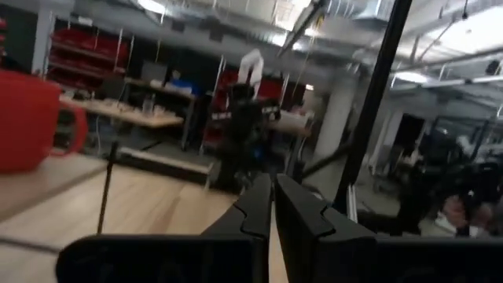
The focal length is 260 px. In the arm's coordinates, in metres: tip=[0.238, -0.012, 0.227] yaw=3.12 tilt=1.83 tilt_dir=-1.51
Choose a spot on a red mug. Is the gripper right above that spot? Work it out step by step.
Red mug: pixel (30, 103)
Going straight down, the gripper lands: below the image
Error right in the image ≈ -0.227 m
Error up in the image ≈ 0.131 m
Image right, in the arm's axes = (cos(yaw), sin(yaw)) = (cos(3.12), sin(3.12)) = (-1.000, 0.022)
Image up, in the arm's axes = (-sin(yaw), cos(yaw)) = (-0.022, -1.000)
Move = error right × image right + error up × image up = -0.227 × (-1.000, 0.022) + 0.131 × (-0.022, -1.000) = (0.224, -0.136) m
New position = tip + move = (0.238, -0.012) + (0.224, -0.136) = (0.462, -0.148) m
Length of the move = √(0.224² + (-0.136)²) = 0.262 m
Lined up (within 0.02 m)? 0.262 ≥ 0.02, so no
